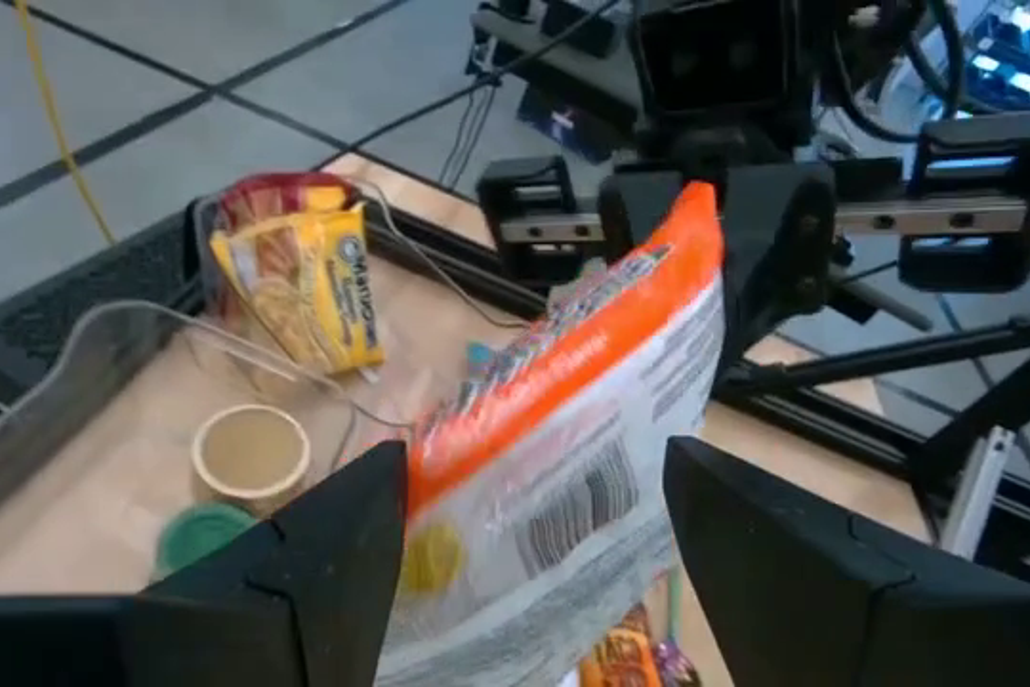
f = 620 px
Suppose the cup at (250, 449) exactly fills one box and the yellow ramen packet at (292, 258) exactly fills another. Which box holds the cup at (250, 449), the bigger box or the smaller box?
the smaller box
Is the arm less likely to bump nearby things while moving the cup at (250, 449) than while moving the yellow ramen packet at (292, 258)?
yes
Should a planner that only sees the left half of the picture be able to grasp the yellow ramen packet at (292, 258)?
yes
